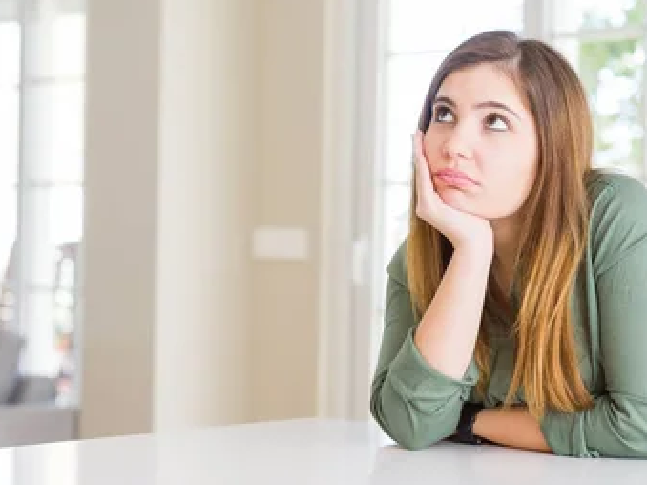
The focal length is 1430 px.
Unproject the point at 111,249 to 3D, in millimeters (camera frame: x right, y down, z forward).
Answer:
(-676, 21, 4574)

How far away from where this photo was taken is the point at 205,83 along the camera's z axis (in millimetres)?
4529

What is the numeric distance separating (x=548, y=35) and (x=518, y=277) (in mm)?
2222

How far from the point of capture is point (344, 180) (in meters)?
4.44

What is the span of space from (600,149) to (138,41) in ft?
5.05

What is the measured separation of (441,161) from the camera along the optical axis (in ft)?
5.67

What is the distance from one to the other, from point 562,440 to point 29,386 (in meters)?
3.16

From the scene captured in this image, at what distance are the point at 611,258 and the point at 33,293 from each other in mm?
3965

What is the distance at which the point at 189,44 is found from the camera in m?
4.49

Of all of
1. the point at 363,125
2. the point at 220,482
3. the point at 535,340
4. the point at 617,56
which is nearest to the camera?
the point at 220,482

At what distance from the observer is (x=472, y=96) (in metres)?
1.74

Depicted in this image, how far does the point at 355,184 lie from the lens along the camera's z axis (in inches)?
175

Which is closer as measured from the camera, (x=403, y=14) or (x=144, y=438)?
(x=144, y=438)

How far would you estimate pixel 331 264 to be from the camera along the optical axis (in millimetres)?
4445

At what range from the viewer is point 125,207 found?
4526mm

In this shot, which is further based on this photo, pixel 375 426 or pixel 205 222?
pixel 205 222

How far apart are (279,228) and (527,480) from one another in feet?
10.2

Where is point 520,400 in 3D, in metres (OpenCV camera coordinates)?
(0.25, 0.20, 1.84)

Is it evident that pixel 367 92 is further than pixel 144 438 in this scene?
Yes

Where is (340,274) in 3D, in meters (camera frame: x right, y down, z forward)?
(0.05, 0.10, 4.43)

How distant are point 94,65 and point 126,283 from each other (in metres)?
0.73

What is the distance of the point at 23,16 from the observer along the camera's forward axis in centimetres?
547

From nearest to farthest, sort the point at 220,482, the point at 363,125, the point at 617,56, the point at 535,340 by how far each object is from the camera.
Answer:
the point at 220,482
the point at 535,340
the point at 617,56
the point at 363,125
